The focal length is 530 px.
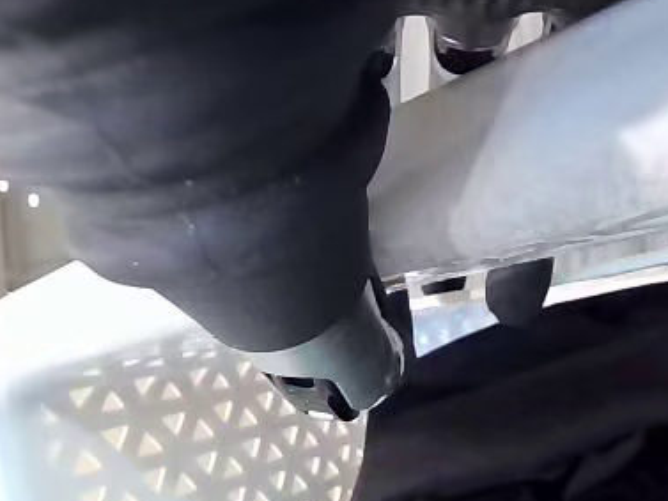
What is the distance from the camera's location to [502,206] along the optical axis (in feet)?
0.279

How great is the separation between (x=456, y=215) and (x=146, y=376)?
4.45 inches

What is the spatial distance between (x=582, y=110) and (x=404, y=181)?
29 millimetres

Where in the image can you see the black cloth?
[663, 487]

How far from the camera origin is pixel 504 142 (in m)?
0.083

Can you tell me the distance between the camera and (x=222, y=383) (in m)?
0.182

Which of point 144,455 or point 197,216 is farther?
point 144,455

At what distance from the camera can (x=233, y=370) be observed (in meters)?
0.180

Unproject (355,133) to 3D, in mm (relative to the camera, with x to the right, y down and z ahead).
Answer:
(3, -14, 65)

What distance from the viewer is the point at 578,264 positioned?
0.480 feet

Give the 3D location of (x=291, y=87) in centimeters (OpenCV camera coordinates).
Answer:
(-0.4, -1.7, 5.6)

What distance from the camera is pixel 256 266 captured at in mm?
68

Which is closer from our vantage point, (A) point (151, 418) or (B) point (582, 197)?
(B) point (582, 197)

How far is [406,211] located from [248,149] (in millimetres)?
40

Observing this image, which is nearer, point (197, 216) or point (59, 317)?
point (197, 216)

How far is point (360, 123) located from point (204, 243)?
0.024 meters

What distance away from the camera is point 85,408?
0.520ft

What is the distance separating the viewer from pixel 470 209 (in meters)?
0.087
